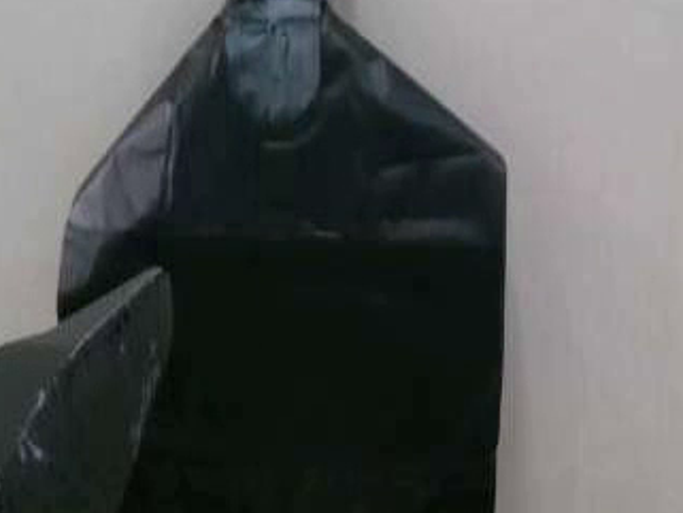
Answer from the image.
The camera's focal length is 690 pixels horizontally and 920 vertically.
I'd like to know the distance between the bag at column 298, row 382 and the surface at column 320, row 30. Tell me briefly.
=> Approximately 177 millimetres.
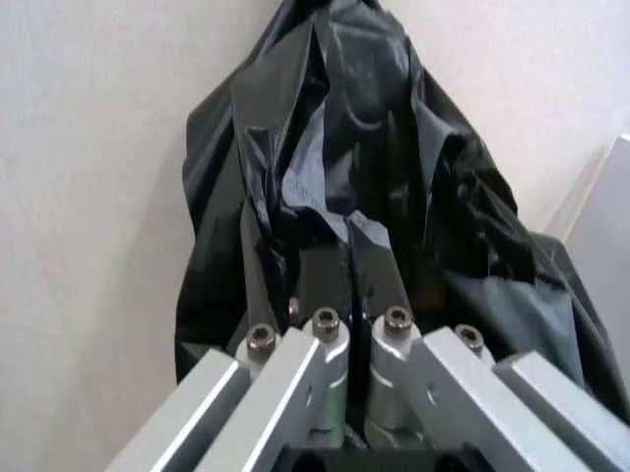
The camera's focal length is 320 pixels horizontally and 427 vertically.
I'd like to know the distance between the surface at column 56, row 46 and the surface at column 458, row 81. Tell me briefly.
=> Approximately 367 millimetres.
